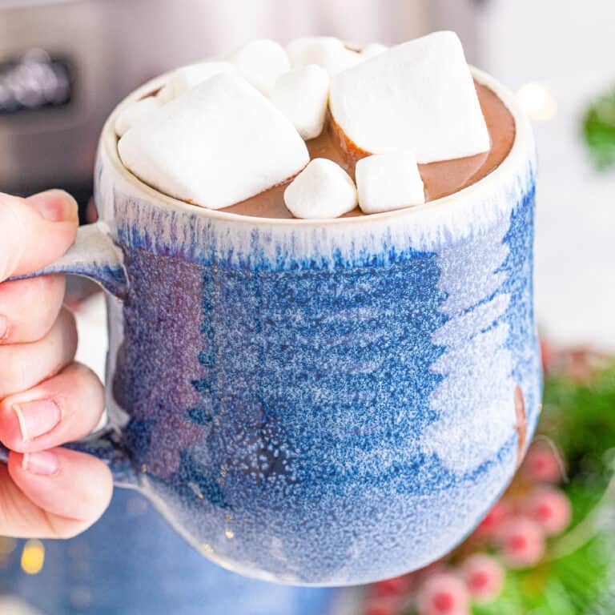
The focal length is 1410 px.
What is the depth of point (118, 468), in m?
0.33
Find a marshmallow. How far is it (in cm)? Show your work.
Location: (214, 144)
Endpoints: (119, 150), (302, 139)
Span in the image = sqrt((302 - 119)^2 + (150 - 139)^2) = 183 px
True span ≈ 3.8 cm
Depth = focal length * true span / span in the image = 1410 * 3.8 / 183 = 29.3 cm
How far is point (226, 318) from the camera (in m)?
0.29
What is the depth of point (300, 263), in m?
0.28
